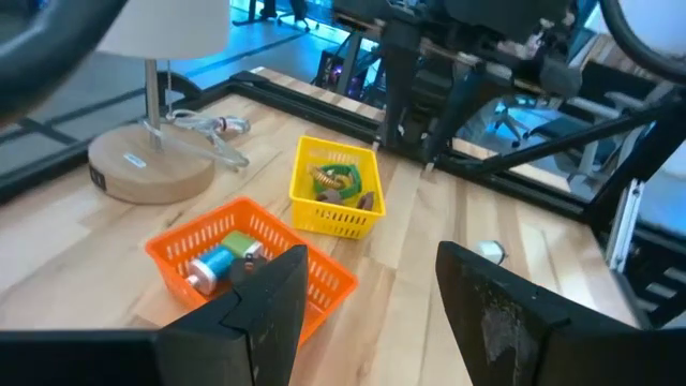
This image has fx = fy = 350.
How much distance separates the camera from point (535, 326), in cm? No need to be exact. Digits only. 6
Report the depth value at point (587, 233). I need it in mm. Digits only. 608
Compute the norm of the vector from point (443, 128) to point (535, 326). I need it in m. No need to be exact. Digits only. 0.23
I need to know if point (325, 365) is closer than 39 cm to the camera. Yes
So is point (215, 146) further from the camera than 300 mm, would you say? Yes
